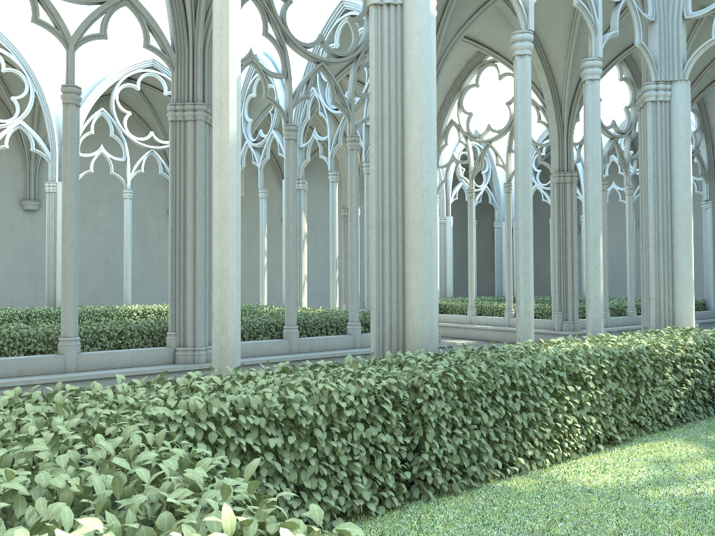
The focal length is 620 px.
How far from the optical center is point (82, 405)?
9.20 ft

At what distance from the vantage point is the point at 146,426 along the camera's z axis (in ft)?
8.58

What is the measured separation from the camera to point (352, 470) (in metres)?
3.60

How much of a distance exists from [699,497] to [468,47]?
47.4ft

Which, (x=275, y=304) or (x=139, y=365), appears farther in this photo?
(x=275, y=304)

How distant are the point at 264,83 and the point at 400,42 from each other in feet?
16.9

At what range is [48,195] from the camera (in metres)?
15.6

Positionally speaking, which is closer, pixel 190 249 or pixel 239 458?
pixel 239 458

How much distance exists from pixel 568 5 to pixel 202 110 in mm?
8520

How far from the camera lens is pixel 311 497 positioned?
3.48 meters

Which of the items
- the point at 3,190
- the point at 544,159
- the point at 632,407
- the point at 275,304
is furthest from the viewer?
the point at 544,159

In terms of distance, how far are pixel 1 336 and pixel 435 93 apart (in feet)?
20.6

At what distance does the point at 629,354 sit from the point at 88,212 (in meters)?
18.5

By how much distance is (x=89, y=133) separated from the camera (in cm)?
1625

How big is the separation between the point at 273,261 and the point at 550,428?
20043 millimetres

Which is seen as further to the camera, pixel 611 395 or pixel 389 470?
pixel 611 395

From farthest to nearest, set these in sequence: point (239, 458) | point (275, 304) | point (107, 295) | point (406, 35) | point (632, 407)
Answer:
1. point (275, 304)
2. point (107, 295)
3. point (632, 407)
4. point (406, 35)
5. point (239, 458)

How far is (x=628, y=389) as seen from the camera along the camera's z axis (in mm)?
5423

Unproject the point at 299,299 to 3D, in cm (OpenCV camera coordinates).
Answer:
(-142, 78, 1523)

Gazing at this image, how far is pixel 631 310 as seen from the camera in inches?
642

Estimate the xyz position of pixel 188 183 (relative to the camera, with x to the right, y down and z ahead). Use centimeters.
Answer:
(-241, -121, 882)

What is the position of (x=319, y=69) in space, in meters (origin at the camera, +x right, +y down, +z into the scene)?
(-0.65, -3.38, 10.53)

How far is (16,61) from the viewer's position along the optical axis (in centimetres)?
1518
